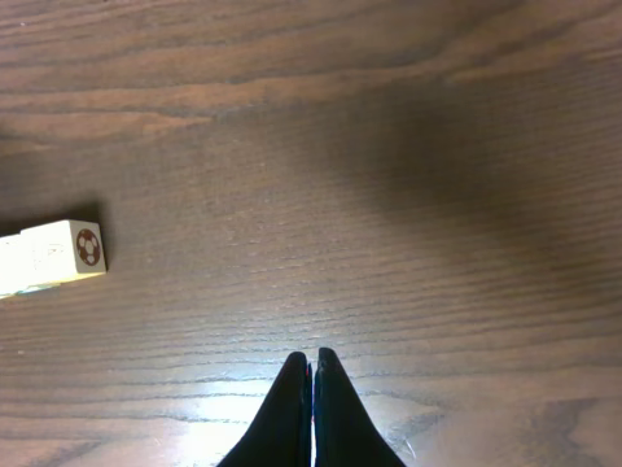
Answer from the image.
Prompt: depth of the spot at x=267, y=79
Use millimetres.
Response: 247 millimetres

Prompt: depth of the spot at x=518, y=126
Use millimetres.
Response: 231 millimetres

Prompt: depth of the spot at x=434, y=55
Use millimetres.
Response: 239 millimetres

Prompt: depth of the spot at x=93, y=305
Use millimetres.
Response: 248 millimetres

Prompt: depth of the spot at x=99, y=354
Use millimetres.
Response: 246 millimetres

Prompt: depth of the spot at x=17, y=340
Use millimetres.
Response: 252 millimetres

Prompt: Estimate the distance that separates the spot at x=93, y=305 and the spot at x=17, y=340. Use millimetres.
Response: 54 millimetres

